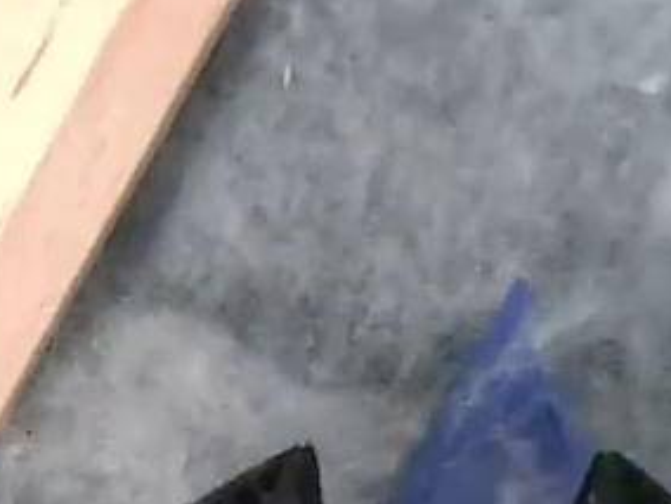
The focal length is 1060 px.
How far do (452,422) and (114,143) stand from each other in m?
0.05

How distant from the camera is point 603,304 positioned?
0.14 m

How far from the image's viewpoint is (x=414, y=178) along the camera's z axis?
0.13 metres

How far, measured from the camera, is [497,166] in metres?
0.13

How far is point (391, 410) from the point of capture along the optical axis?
13.9cm

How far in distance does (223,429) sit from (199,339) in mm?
13

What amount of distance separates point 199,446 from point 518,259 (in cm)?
4.8

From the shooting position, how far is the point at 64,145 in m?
0.12

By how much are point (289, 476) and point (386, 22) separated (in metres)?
0.05

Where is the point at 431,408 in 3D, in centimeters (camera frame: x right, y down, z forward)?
(1.3, 2.1, 13.9)

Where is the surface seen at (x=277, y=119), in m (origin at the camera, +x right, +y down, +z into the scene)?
(-0.007, -0.016, 0.131)

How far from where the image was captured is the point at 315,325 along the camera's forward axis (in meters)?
0.14

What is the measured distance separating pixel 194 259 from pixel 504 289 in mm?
39

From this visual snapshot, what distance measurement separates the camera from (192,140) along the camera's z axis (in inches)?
5.18

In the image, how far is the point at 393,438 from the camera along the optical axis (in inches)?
5.51

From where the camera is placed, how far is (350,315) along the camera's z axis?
0.14 meters

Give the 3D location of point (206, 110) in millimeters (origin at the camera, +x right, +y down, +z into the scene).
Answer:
(-15, -17, 131)
